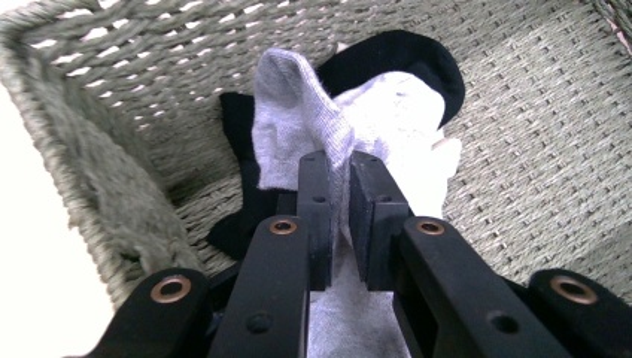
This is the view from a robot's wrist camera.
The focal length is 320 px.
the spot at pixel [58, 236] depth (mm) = 197
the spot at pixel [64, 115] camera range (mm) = 109
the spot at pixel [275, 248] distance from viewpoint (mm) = 69
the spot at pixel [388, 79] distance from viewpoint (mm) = 182
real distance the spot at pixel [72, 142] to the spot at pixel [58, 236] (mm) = 131
